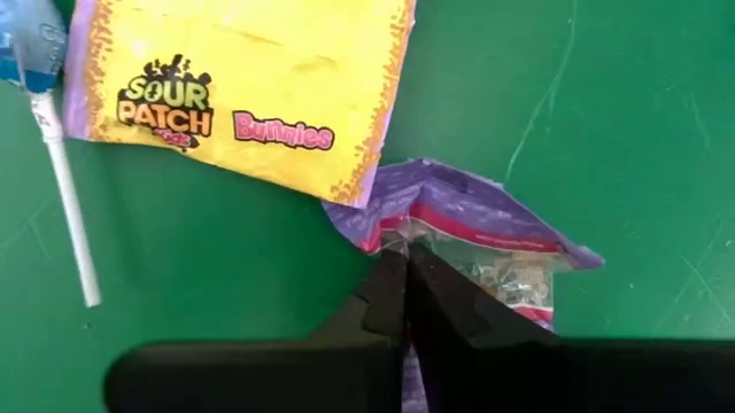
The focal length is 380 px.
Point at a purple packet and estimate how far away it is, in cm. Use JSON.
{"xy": [459, 224], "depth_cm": 10.4}
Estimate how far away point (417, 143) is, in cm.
10.3
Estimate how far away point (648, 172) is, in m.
0.112
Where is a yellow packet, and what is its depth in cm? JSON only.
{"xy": [242, 92], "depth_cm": 8.7}
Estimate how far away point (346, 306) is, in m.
0.069
